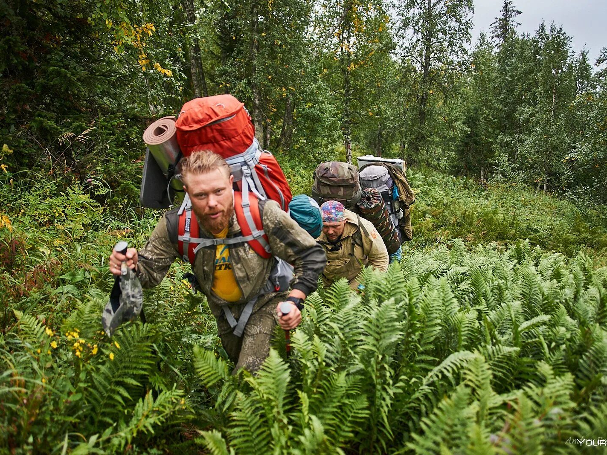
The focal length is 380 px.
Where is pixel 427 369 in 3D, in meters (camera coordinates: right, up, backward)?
(0.99, -1.14, -3.06)

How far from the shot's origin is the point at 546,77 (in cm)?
2801

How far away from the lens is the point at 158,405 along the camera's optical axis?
2703mm

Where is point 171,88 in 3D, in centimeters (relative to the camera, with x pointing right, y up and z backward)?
(-358, 378, -1044)

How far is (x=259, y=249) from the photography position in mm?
2868

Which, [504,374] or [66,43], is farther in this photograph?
[66,43]

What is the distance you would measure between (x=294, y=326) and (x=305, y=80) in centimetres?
1435

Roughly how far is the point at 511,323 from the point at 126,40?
23.5ft

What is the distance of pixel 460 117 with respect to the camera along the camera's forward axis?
2223 cm

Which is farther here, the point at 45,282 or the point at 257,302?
the point at 45,282

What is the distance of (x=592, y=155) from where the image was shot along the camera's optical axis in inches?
601

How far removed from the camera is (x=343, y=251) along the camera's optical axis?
4.91 m

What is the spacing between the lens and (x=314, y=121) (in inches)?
697

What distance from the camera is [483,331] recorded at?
11.0 feet

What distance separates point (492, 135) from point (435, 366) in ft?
107

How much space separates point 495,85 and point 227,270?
3340 cm

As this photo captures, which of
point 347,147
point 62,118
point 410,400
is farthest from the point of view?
point 347,147

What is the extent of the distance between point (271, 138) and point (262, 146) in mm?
4075

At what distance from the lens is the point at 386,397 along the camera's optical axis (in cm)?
260

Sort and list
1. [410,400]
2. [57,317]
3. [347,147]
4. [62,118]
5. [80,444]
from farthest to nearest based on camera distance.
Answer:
[347,147], [62,118], [57,317], [410,400], [80,444]

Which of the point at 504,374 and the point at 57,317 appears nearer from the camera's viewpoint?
the point at 504,374

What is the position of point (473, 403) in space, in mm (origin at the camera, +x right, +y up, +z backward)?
(1039, -1075, -2349)

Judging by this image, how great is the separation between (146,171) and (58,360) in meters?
1.63
